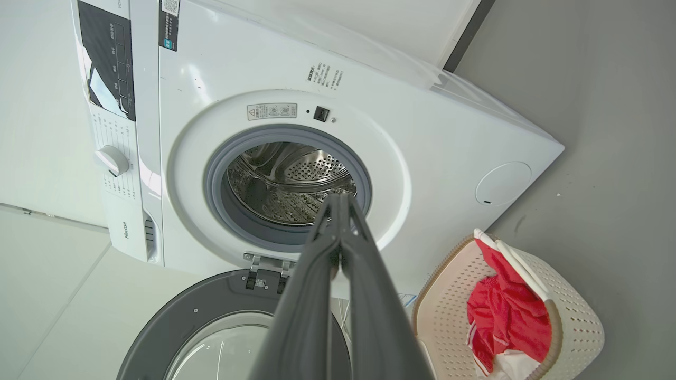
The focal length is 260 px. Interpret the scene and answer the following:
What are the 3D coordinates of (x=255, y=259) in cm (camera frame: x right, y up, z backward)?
(-19.5, -17.5, -65.3)

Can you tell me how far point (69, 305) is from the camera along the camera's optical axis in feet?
3.767

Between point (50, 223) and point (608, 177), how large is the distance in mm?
2281

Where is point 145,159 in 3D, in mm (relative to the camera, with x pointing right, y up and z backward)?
(-338, 55, -465)

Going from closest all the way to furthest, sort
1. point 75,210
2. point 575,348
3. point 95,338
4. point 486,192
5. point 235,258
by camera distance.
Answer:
point 575,348
point 486,192
point 235,258
point 95,338
point 75,210

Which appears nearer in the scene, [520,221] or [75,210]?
[520,221]

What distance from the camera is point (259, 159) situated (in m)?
0.920

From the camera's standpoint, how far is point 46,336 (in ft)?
3.351

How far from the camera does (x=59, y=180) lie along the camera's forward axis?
3.987ft

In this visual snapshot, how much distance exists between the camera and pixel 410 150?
0.463 metres

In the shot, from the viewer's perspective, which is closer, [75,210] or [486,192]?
[486,192]

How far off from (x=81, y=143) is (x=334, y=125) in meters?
1.271

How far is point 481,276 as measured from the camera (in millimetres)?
561

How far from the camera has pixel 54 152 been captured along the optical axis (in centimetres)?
112.2

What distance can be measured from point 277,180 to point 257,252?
0.356 meters

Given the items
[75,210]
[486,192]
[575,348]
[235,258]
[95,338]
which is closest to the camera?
[575,348]

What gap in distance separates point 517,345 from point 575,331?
14.4 centimetres

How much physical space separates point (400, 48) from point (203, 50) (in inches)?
29.46

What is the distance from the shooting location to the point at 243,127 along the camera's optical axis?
0.445 m

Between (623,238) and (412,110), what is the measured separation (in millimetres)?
394

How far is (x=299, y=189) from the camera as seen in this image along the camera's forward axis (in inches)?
37.78

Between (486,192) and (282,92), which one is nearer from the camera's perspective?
(282,92)

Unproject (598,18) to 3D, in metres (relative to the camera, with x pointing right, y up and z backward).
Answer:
(0.540, 0.350, -0.496)
